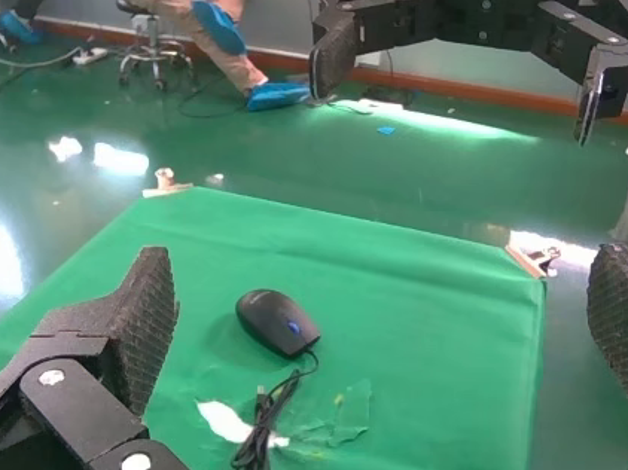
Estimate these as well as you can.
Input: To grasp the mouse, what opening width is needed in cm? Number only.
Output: 6.4
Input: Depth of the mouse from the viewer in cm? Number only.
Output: 74.1
